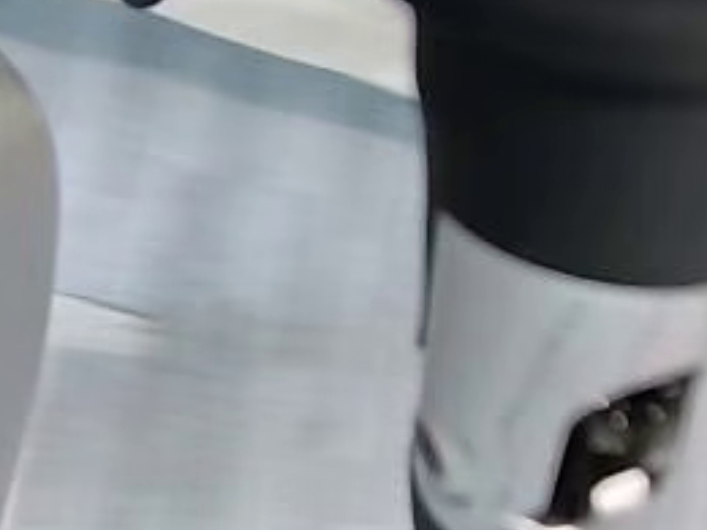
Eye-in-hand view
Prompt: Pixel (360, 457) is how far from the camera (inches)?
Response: I'd say 31.0 in.

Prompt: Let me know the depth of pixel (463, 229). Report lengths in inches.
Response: The camera is 3.1 in from pixel (463, 229).

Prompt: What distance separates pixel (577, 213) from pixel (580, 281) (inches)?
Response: 0.3 in

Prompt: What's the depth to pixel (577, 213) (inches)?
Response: Depth: 2.8 in.

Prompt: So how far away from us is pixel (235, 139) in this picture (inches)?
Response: About 26.7 in.

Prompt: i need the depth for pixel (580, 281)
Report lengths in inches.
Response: Roughly 3.0 in from the viewpoint.

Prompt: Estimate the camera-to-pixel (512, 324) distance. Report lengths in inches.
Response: Roughly 3.2 in from the viewpoint.

